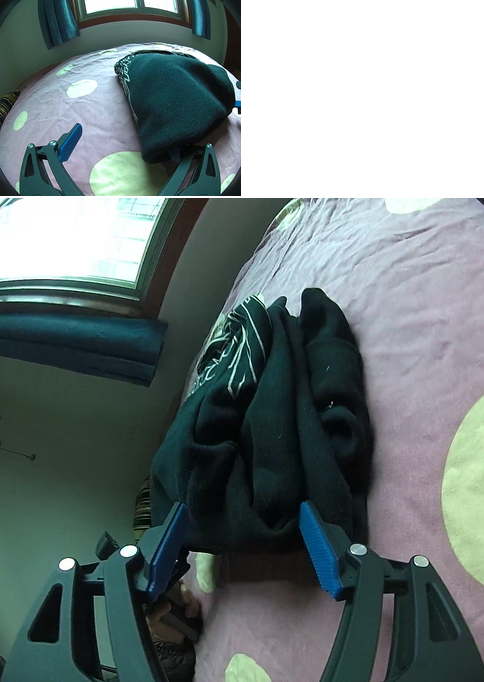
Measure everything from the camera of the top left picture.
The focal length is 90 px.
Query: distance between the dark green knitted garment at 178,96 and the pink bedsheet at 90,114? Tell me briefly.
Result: Looks like 176 millimetres.
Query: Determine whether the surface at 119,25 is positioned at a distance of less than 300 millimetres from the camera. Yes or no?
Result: no
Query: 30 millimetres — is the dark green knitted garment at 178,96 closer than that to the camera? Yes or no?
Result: no
